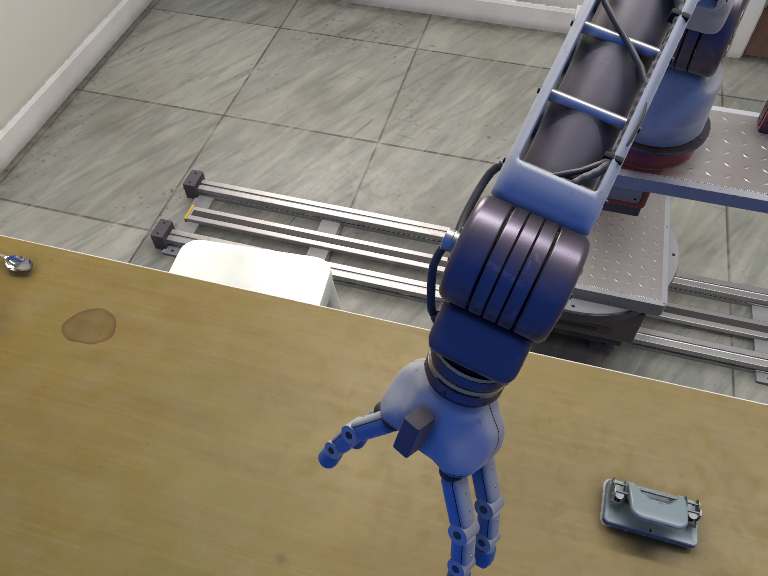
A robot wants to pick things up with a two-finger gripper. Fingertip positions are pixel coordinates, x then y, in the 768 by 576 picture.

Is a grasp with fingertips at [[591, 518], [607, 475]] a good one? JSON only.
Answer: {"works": false, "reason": "slips"}

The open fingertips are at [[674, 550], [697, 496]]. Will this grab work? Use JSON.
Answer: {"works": true}

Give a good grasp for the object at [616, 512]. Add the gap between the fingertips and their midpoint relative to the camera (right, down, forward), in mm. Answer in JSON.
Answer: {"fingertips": [[639, 542], [655, 498]], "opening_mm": 57, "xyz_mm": [296, 260, 772]}

